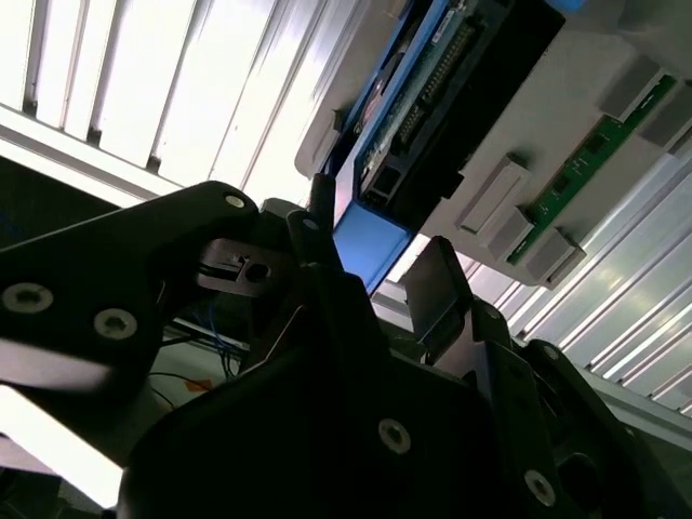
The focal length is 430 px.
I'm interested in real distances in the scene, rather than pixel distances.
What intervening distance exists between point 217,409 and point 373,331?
0.106ft

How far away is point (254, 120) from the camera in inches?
10.69

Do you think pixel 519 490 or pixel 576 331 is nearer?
pixel 519 490

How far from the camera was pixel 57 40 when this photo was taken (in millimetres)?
247

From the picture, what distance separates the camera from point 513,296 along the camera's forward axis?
1.119ft

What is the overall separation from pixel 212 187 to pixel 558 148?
24.0 cm

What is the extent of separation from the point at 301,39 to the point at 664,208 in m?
0.27

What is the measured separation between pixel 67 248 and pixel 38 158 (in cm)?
26.9

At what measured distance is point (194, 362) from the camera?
134.3 centimetres

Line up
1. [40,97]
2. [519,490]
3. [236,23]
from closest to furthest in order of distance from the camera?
[519,490] < [236,23] < [40,97]

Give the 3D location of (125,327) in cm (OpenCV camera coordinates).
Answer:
(-3.4, 1.1, 6.5)

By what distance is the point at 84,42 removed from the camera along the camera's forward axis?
0.25m

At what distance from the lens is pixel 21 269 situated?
6.6cm

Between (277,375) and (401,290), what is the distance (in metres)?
0.27

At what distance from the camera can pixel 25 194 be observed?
3.952 feet

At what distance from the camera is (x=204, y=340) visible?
129.9 centimetres

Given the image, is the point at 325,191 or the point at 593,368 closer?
the point at 325,191

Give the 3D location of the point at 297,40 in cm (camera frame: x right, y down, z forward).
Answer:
(-2.7, -12.6, 24.6)

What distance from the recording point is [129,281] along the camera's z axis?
0.07 metres

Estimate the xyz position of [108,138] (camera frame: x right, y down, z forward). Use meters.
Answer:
(-0.155, -0.078, 0.279)

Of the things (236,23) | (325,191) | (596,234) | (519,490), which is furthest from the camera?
(596,234)

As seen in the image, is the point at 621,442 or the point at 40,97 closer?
the point at 621,442

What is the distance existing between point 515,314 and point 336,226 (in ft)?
0.88
